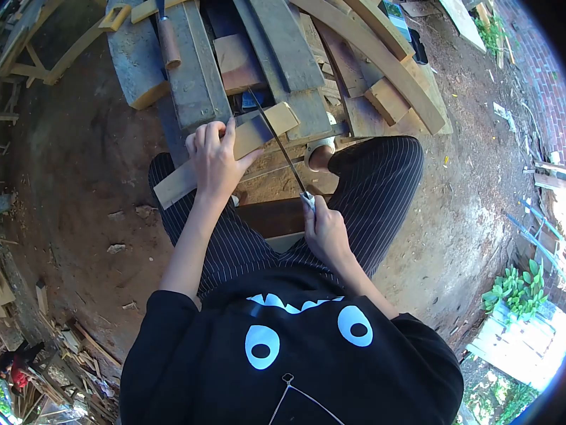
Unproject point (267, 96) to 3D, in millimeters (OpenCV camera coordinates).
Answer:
(-24, -225, 377)

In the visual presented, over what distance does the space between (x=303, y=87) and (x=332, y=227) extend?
240 mm

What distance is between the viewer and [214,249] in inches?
16.54

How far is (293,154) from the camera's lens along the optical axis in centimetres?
100.9

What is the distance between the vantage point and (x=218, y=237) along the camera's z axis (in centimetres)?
43.3

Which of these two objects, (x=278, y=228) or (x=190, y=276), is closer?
(x=190, y=276)

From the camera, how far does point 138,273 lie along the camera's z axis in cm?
111.1

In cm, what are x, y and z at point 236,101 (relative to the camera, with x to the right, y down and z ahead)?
(-8.4, -21.3, 37.2)

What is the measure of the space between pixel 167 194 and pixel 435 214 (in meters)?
1.45

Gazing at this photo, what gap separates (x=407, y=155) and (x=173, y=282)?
1.650 ft

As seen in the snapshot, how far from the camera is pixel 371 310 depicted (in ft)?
0.82

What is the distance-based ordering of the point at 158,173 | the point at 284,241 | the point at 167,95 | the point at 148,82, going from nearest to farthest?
1. the point at 148,82
2. the point at 167,95
3. the point at 158,173
4. the point at 284,241

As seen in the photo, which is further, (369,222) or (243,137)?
(369,222)

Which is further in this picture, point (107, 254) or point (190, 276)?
point (107, 254)

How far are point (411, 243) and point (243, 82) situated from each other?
1279 mm

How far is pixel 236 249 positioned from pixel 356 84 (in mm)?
422

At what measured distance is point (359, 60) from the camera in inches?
14.52

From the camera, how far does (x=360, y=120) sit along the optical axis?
0.39 metres

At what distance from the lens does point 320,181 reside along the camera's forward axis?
3.415ft

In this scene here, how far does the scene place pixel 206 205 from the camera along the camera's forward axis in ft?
1.03

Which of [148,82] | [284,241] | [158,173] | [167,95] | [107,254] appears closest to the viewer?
[148,82]

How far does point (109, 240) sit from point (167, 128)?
109.5 cm

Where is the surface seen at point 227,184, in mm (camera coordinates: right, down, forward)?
(-84, -42, 321)
